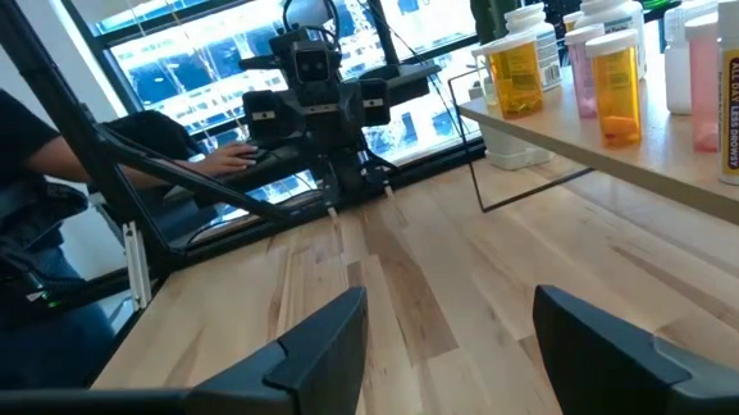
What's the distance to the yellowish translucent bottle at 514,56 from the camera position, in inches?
13.7 inches.
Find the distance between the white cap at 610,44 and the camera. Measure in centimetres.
22.5 centimetres.
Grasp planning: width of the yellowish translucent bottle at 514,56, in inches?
1.5 inches.
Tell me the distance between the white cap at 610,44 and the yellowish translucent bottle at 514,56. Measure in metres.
0.132 metres.
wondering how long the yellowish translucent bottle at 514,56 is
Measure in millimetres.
66 millimetres.
